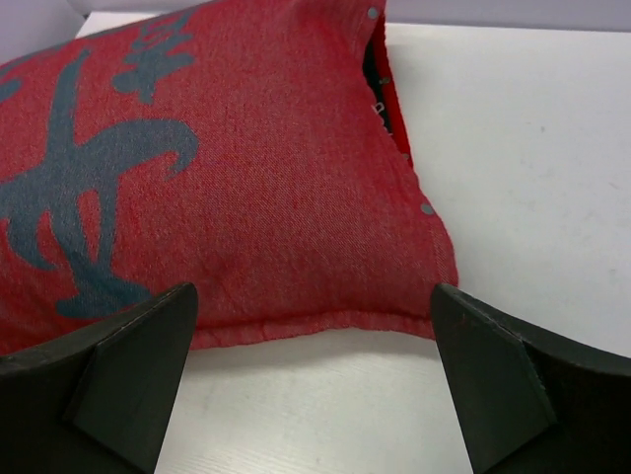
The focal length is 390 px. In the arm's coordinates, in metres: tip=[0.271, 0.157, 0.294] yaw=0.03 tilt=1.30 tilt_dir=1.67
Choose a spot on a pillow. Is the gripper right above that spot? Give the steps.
Pillow: pixel (213, 145)
Spot straight below the gripper: (372, 364)
Gap right in the picture ≈ -0.102 m
Gap up in the picture ≈ 0.149 m
Picture right, in the arm's axes = (cos(yaw), sin(yaw)) = (cos(0.03), sin(0.03)) = (1.000, 0.030)
Picture up, in the arm's axes = (-sin(yaw), cos(yaw)) = (-0.030, 1.000)
Move = gap right · picture right + gap up · picture up = -0.102 · (1.000, 0.030) + 0.149 · (-0.030, 1.000) = (-0.106, 0.146) m
Goal = tip + move = (0.271, 0.157) + (-0.106, 0.146) = (0.165, 0.303) m
Length of the move = √((-0.106)² + 0.146²) = 0.180 m
Lined up (within 0.02 m)? 0.180 ≥ 0.02, so no
